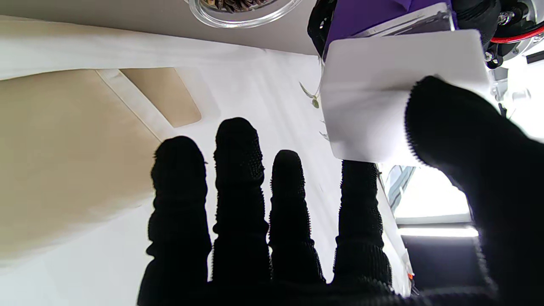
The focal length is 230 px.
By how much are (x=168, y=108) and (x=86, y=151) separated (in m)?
0.143

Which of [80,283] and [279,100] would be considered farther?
[279,100]

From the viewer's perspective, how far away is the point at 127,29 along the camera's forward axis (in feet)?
1.299

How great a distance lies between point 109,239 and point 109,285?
0.054m

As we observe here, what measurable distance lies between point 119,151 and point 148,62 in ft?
0.568

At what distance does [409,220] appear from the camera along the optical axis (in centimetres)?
224.2

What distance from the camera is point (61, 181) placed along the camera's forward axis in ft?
0.918

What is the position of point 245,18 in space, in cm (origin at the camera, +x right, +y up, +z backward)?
(-3.0, 12.2, -21.4)

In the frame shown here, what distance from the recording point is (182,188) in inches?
3.43

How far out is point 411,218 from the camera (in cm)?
219.8

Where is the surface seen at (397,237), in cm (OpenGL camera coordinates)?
(47.8, -34.7, -92.6)

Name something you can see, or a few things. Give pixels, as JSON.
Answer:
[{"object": "lid", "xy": [383, 85]}]

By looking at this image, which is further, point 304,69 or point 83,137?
point 304,69

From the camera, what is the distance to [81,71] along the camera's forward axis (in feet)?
1.091

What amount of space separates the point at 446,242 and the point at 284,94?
2292 mm

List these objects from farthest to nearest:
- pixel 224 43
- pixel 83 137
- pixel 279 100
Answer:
pixel 279 100 > pixel 224 43 > pixel 83 137

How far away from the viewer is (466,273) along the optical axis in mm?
1859

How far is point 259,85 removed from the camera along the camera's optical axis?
1.995 ft
